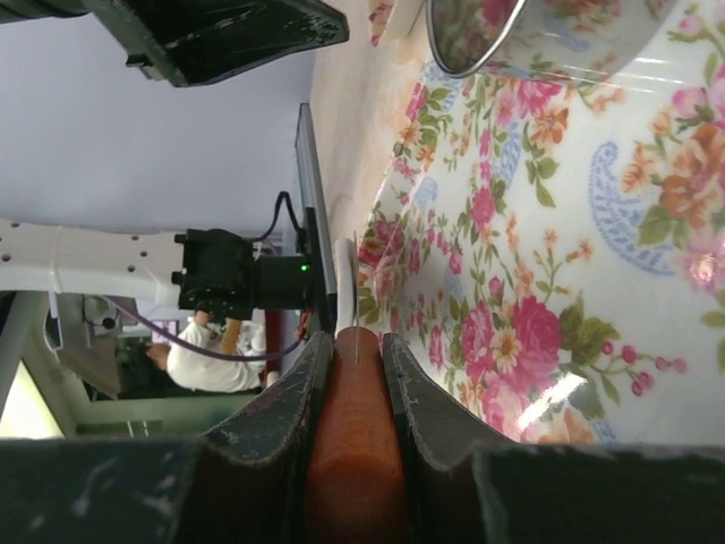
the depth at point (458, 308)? It's 8.1 inches away.
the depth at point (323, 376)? It's 4.1 inches away.
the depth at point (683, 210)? It's 4.0 inches away.
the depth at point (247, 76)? It's 27.4 inches away.
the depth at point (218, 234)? It's 20.6 inches away.
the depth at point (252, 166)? It's 32.0 inches away.
